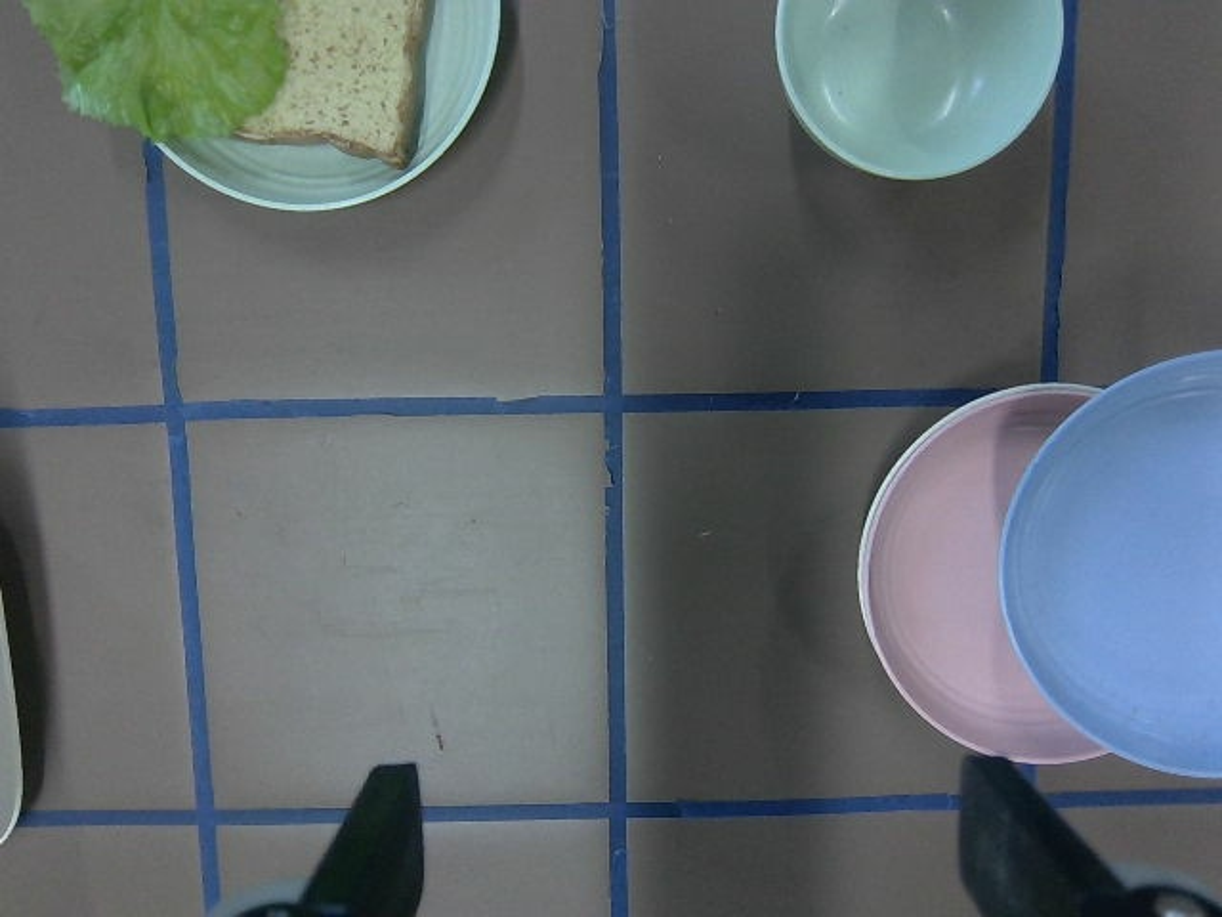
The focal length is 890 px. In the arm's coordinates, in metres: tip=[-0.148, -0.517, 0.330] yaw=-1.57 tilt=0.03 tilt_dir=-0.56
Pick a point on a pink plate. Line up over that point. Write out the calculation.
Pink plate: at (930, 539)
Going straight down, the gripper lands at: (633, 512)
Error right in the image: about 0.165 m
Error up in the image: about -0.019 m
Image right, in the arm's axes = (cos(yaw), sin(yaw)) = (cos(-1.57), sin(-1.57)) = (0.001, -1.000)
Image up, in the arm's axes = (-sin(yaw), cos(yaw)) = (1.000, 0.001)
Move = error right * image right + error up * image up = 0.165 * (0.001, -1.000) + (-0.019) * (1.000, 0.001) = (-0.019, -0.165) m
New position = tip + move = (-0.148, -0.517) + (-0.019, -0.165) = (-0.167, -0.682) m
Length of the move = sqrt((-0.019)^2 + (-0.165)^2) = 0.166 m
Already lined up (within 0.02 m)? 0.166 >= 0.02, so no
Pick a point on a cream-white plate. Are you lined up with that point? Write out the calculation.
Cream-white plate: at (281, 176)
Going straight down, the gripper lands at: (633, 512)
Error right in the image: about -0.180 m
Error up in the image: about 0.184 m
Image right, in the arm's axes = (cos(yaw), sin(yaw)) = (cos(-1.57), sin(-1.57)) = (0.001, -1.000)
Image up, in the arm's axes = (-sin(yaw), cos(yaw)) = (1.000, 0.001)
Move = error right * image right + error up * image up = -0.180 * (0.001, -1.000) + 0.184 * (1.000, 0.001) = (0.184, 0.180) m
New position = tip + move = (-0.148, -0.517) + (0.184, 0.180) = (0.036, -0.337) m
Length of the move = sqrt(0.184^2 + 0.180^2) = 0.257 m
Lined up (within 0.02 m)? 0.257 >= 0.02, so no
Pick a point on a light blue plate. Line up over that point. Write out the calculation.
Light blue plate: at (1114, 524)
Going straight down, the gripper lands at: (633, 512)
Error right in the image: about 0.257 m
Error up in the image: about -0.009 m
Image right, in the arm's axes = (cos(yaw), sin(yaw)) = (cos(-1.57), sin(-1.57)) = (0.001, -1.000)
Image up, in the arm's axes = (-sin(yaw), cos(yaw)) = (1.000, 0.001)
Move = error right * image right + error up * image up = 0.257 * (0.001, -1.000) + (-0.009) * (1.000, 0.001) = (-0.009, -0.257) m
New position = tip + move = (-0.148, -0.517) + (-0.009, -0.257) = (-0.157, -0.774) m
Length of the move = sqrt((-0.009)^2 + (-0.257)^2) = 0.257 m
Already lined up (within 0.02 m)? 0.257 >= 0.02, so no
